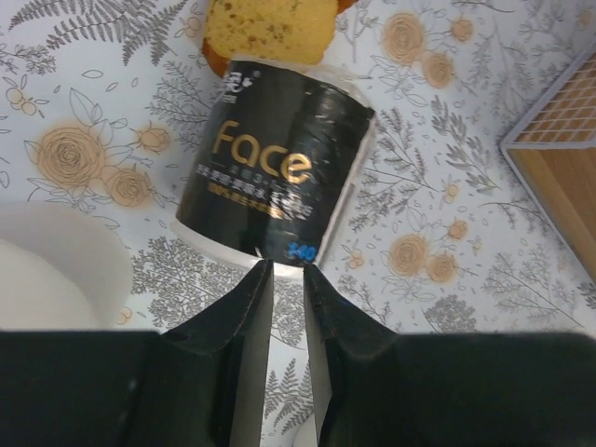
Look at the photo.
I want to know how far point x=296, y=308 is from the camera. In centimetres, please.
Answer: 31.2 cm
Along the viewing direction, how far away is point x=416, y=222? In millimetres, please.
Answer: 326 mm
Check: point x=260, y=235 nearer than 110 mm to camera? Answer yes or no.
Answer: no
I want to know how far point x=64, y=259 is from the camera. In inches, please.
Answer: 10.1 in
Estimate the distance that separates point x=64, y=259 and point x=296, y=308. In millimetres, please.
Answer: 181 mm
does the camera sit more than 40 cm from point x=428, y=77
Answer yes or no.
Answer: no
